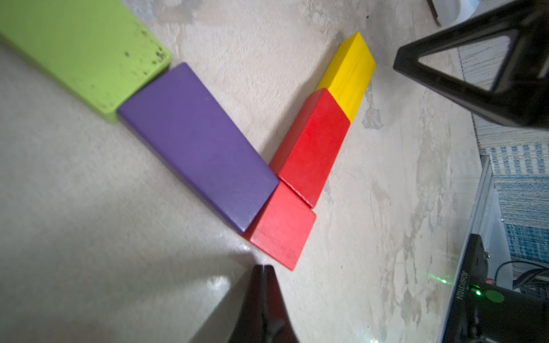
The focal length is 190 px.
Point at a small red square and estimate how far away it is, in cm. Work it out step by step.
Location: (282, 225)
Endpoints: (267, 254), (303, 201)
Span in pixels = √((303 − 267)² + (254 − 201)²) = 64 px
True span ≈ 2.9 cm
Distance = focal length × true span ÷ span in pixels = 190 × 2.9 ÷ 64 = 8.6 cm
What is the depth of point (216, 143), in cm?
7.5
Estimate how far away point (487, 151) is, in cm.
41.6
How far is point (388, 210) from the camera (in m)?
0.173
